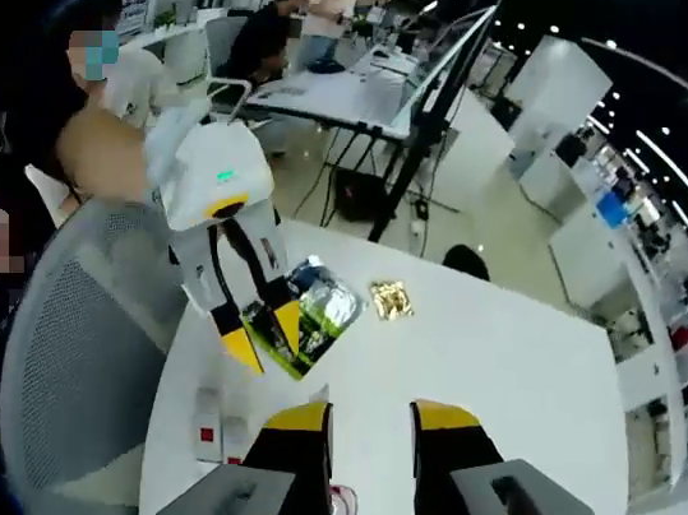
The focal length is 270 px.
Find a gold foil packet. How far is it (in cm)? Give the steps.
Pixel: (391, 300)
Edges: (387, 280), (395, 319)
Size in the image = √((395 - 387)² + (319 - 280)²) = 40 px
Physical size ≈ 6.7 cm
Depth = focal length × physical size / size in the image = 270 × 6.7 / 40 = 45.2 cm
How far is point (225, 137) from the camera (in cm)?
11.8
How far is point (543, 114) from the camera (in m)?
2.747
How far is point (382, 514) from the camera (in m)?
0.245
